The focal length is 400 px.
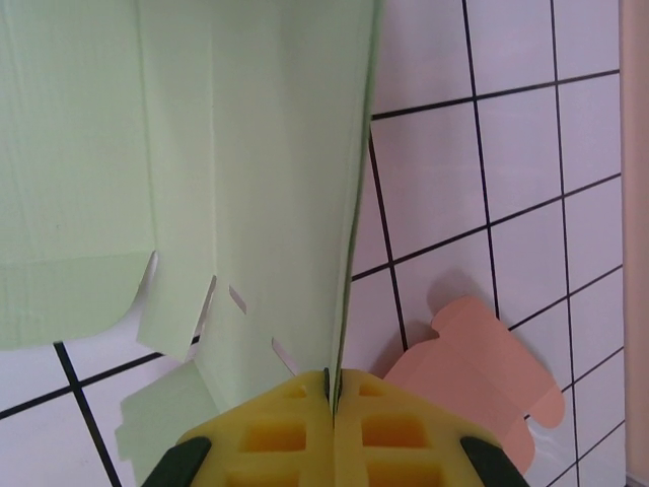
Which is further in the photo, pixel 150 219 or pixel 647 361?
pixel 647 361

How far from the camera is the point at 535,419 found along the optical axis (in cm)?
36.2

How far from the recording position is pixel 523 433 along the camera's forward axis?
1.191 feet

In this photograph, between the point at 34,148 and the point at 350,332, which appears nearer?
the point at 34,148

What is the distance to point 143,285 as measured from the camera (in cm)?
20.6

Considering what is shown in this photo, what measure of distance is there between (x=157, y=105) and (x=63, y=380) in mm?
143

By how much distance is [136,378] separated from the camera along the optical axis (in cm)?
21.3

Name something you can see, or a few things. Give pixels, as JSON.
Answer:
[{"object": "green sheet", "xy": [255, 183]}]

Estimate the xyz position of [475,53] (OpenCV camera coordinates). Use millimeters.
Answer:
(112, -144, 294)

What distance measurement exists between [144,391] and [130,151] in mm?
126

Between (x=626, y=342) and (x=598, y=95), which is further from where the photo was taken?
(x=626, y=342)

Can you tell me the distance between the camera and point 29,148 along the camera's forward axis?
0.172 metres

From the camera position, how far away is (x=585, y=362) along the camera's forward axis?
0.422m

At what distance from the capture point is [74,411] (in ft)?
0.658

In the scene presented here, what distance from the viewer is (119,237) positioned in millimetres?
193

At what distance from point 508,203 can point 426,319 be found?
0.399ft

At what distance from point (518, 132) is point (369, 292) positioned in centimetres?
18.7

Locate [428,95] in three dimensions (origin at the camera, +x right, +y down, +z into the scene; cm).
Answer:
(7.3, -10.6, 27.9)
